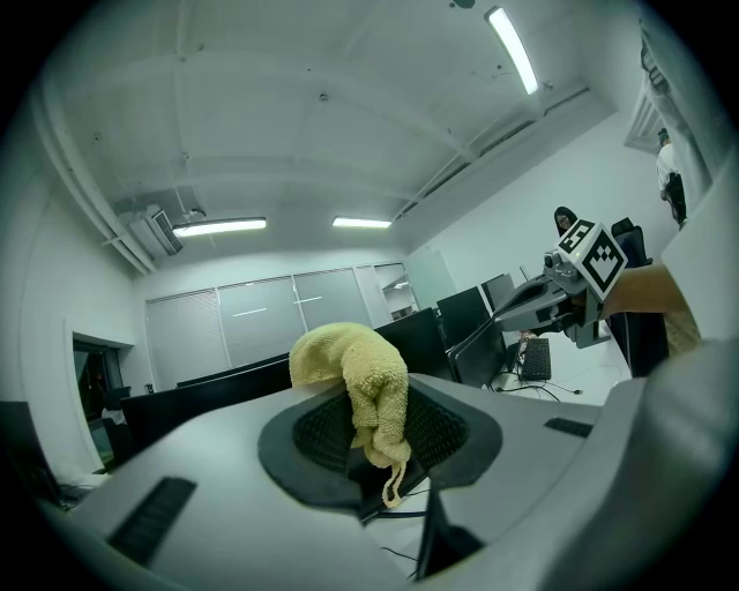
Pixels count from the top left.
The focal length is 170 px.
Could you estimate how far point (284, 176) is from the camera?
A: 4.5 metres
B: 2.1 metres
B

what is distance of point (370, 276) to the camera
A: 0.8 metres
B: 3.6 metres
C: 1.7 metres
B

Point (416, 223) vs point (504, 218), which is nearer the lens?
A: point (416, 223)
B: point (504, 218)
B

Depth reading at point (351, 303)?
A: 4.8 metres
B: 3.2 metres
B

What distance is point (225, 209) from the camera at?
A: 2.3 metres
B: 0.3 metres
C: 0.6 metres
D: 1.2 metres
A

